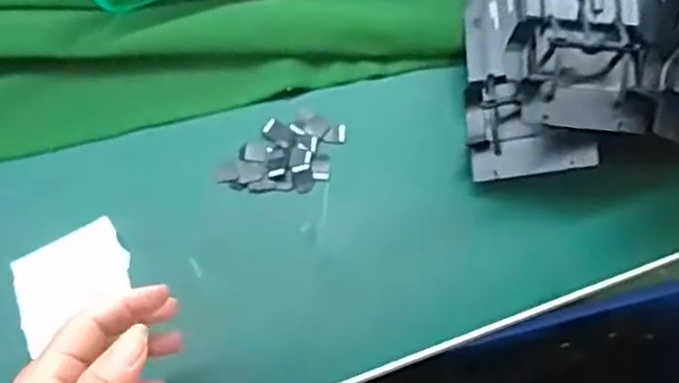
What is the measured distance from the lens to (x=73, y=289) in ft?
1.330

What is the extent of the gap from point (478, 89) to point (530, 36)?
4.6 cm

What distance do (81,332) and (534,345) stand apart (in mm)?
700

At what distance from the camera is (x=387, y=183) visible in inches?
17.80

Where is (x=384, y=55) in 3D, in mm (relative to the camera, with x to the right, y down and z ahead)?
(28, -92, 488)

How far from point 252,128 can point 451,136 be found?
13.2 centimetres

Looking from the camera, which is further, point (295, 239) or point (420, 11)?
point (420, 11)

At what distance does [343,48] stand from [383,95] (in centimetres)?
4.6

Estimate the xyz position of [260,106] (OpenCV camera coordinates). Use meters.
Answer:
(-0.056, -0.056, 0.466)

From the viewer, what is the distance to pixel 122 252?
0.419 metres

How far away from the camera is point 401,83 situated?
0.479 m

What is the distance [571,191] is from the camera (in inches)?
18.16

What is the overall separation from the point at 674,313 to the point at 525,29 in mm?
640

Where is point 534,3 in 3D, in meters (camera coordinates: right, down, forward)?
(0.113, -0.110, 0.435)

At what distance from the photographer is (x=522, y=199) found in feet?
1.505

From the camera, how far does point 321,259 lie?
43.9 centimetres

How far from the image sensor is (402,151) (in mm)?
461

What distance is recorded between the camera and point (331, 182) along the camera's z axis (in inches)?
17.73

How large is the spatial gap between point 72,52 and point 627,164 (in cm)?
37.7
